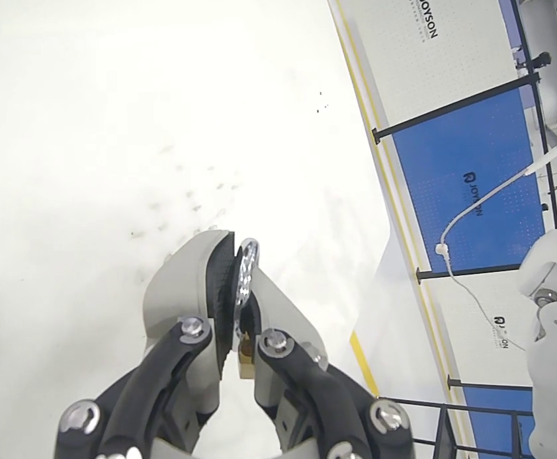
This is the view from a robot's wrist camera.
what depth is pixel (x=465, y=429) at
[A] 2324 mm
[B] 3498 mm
[B] 3498 mm

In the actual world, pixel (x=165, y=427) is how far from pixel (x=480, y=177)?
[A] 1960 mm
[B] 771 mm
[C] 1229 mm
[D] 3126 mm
[D] 3126 mm

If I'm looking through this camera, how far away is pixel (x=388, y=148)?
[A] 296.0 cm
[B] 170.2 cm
[A] 296.0 cm

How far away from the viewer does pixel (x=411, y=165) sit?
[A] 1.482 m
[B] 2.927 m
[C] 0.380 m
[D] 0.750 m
[B] 2.927 m

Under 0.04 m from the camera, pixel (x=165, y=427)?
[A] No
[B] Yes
[A] No

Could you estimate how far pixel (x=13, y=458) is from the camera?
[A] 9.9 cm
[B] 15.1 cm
[A] 9.9 cm

